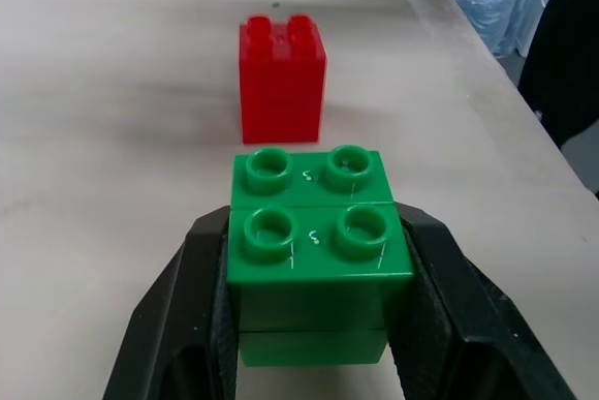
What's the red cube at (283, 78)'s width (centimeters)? Probably around 3 cm.
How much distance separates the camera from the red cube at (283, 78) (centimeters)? Somewhere near 15 cm.
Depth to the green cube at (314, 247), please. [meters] 0.07 m, roughly.
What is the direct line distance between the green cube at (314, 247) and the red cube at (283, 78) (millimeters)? Best guess: 88 mm.
